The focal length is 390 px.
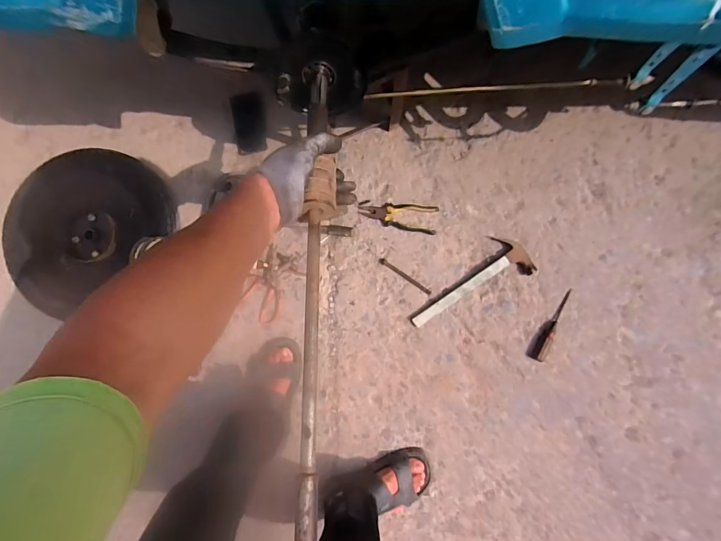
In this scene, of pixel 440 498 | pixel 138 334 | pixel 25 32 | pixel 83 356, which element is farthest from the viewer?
pixel 25 32

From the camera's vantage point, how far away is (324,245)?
1.038 m

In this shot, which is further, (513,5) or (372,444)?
(372,444)

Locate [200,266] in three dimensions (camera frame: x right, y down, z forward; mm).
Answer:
(-127, -3, 308)

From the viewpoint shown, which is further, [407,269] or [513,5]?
[407,269]

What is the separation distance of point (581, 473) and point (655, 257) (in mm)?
585

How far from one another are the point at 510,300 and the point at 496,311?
0.046 metres

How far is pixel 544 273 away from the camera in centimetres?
99.9

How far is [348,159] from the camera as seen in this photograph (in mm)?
1058

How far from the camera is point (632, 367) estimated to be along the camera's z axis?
98.2 centimetres

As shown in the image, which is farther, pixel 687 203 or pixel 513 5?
pixel 687 203

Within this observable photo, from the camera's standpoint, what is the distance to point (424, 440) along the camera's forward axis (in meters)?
0.996

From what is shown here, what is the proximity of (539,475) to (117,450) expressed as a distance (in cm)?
107.0

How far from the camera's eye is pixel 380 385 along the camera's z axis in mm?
1006

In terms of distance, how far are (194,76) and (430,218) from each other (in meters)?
0.734

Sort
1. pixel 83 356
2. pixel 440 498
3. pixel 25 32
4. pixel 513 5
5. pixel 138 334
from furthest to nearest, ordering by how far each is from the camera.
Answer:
pixel 25 32 > pixel 440 498 > pixel 513 5 > pixel 138 334 > pixel 83 356

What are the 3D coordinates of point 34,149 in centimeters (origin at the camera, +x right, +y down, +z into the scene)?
(-92.8, -34.4, 111.2)

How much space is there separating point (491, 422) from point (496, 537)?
0.938ft

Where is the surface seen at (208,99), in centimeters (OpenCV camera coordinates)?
(-41.1, -46.3, 105.5)

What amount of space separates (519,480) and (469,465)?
13.1cm

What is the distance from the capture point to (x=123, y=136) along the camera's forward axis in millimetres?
1101

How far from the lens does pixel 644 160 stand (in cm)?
100.2

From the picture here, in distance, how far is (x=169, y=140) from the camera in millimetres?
1094
